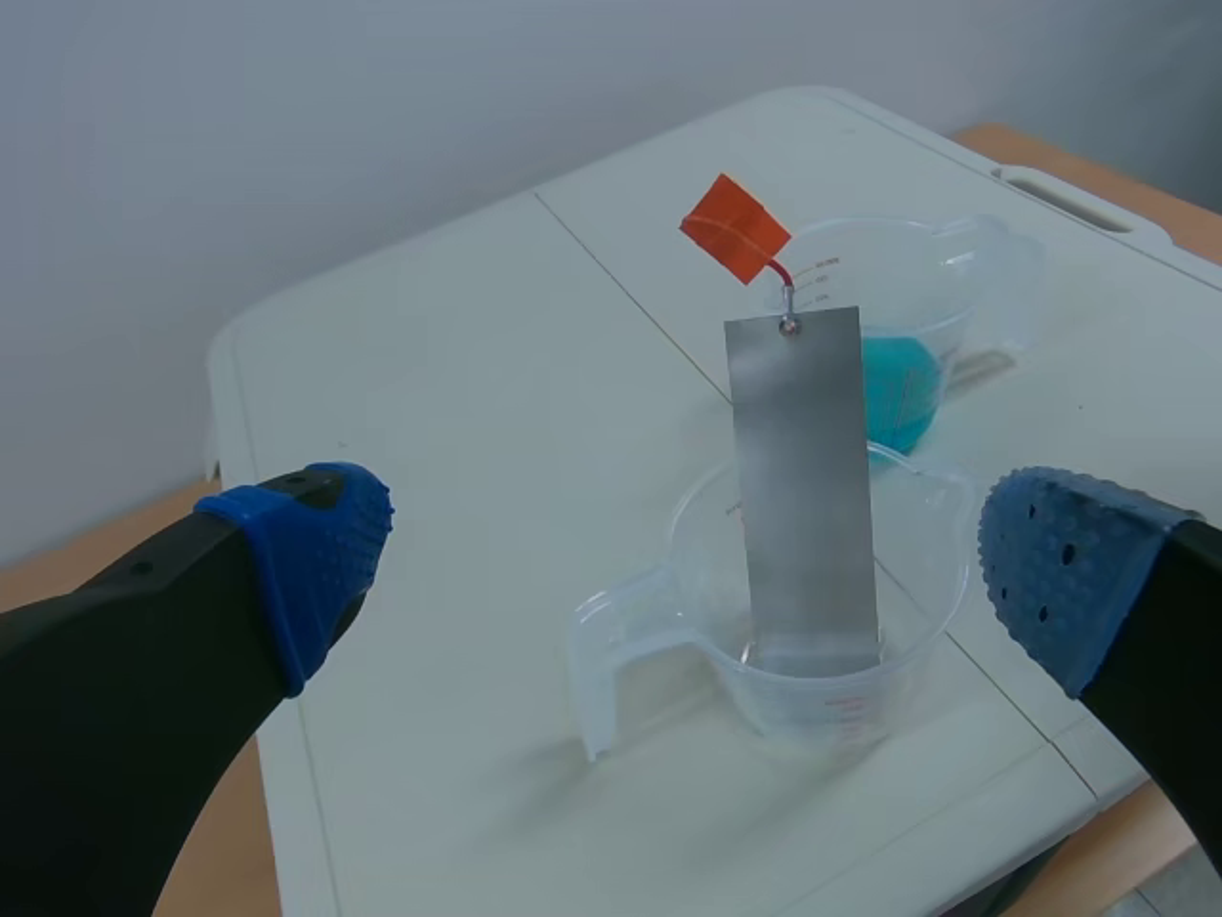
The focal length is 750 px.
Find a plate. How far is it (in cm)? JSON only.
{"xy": [804, 480], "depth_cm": 25.9}
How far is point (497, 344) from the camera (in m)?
0.475
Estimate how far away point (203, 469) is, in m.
0.788
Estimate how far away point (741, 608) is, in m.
0.322
